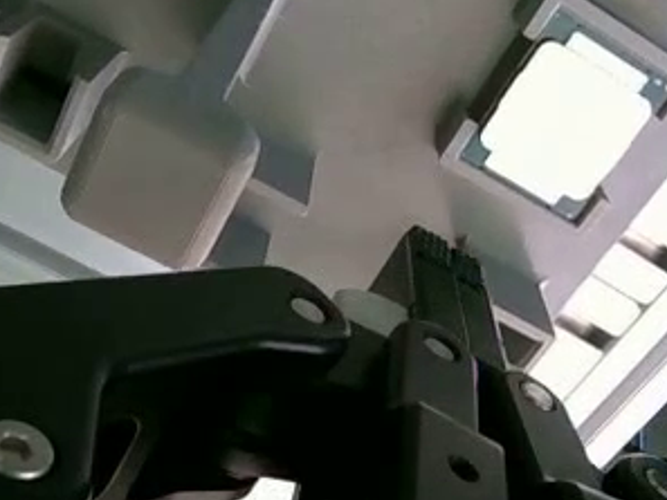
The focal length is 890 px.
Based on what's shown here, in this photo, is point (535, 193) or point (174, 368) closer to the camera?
point (174, 368)

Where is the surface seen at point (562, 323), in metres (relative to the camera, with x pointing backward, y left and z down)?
(-0.343, -0.089, 0.029)

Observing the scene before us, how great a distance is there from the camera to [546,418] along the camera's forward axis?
0.12m

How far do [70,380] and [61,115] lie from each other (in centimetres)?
19.7

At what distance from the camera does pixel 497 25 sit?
28.9 cm

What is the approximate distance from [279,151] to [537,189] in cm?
8.7

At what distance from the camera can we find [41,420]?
0.08m

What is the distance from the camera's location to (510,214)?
0.32 m

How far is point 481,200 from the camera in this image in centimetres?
31.5

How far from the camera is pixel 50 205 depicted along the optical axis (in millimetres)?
325

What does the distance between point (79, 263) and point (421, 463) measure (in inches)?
10.54

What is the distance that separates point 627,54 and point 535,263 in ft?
0.26

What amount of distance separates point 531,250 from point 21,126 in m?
0.18

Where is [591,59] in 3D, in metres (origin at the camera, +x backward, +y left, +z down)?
(-0.279, -0.079, -0.058)

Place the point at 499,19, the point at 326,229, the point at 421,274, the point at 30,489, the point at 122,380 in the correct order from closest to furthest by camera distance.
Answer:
the point at 30,489 < the point at 122,380 < the point at 421,274 < the point at 499,19 < the point at 326,229

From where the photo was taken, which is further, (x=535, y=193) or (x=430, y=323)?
(x=535, y=193)

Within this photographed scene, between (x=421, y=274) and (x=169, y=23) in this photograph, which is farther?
(x=169, y=23)

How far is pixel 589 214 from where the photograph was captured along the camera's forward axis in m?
0.30

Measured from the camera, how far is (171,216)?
167 mm

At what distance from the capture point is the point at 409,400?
106mm

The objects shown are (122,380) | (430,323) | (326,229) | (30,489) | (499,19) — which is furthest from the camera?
(326,229)

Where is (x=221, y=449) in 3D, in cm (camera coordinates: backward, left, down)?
(-11.1, 1.4, 2.5)

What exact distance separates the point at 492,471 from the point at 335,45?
8.53 inches
